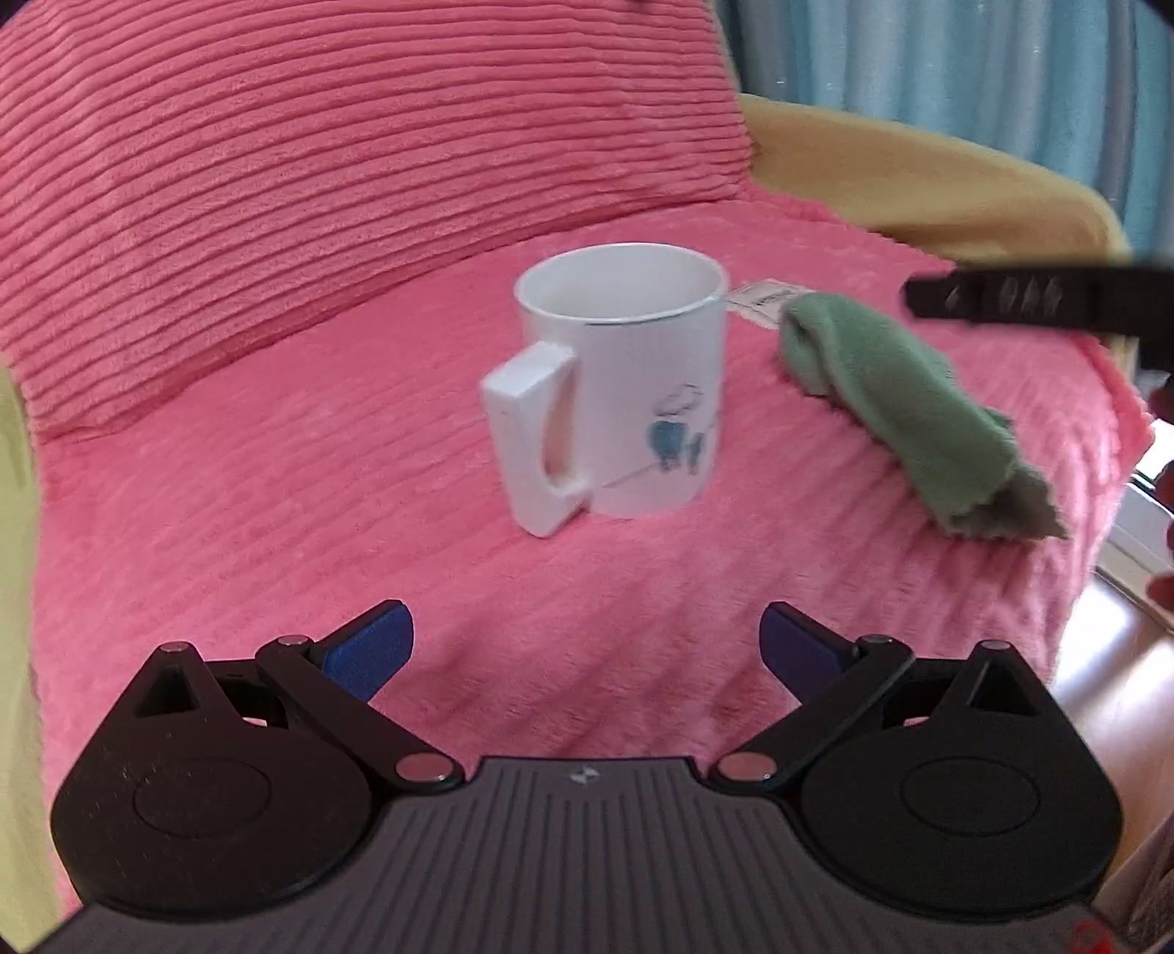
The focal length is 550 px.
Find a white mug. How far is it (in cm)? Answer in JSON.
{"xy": [605, 412], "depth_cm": 19.8}
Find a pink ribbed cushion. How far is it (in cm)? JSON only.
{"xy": [218, 177], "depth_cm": 29.1}
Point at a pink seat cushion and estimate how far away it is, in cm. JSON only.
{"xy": [320, 478], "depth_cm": 26.1}
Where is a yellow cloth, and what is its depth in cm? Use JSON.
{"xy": [955, 200], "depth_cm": 44.8}
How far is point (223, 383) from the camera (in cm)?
34.5
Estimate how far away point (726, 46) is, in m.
0.61
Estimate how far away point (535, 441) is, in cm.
18.8
